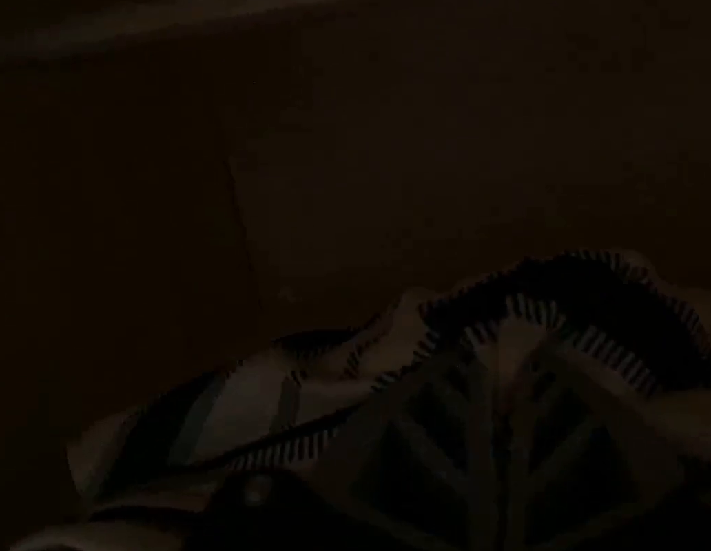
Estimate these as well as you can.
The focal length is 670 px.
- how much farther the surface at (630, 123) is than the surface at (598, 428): 0.167 metres
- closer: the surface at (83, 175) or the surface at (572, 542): the surface at (572, 542)
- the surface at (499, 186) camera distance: 0.280 metres
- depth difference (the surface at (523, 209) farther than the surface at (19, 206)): 0.061 metres
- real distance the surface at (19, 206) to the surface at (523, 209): 0.185 metres
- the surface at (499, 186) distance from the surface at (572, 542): 0.220 metres
